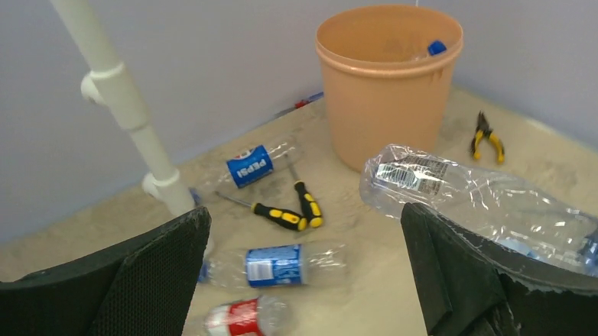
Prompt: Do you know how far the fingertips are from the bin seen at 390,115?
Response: About 39.0 cm

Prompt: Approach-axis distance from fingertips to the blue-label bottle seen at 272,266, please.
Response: About 10.7 cm

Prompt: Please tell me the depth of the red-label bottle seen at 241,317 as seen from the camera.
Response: About 39.5 cm

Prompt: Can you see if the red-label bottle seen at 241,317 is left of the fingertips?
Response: Yes

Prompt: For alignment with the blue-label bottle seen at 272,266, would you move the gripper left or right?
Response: Left

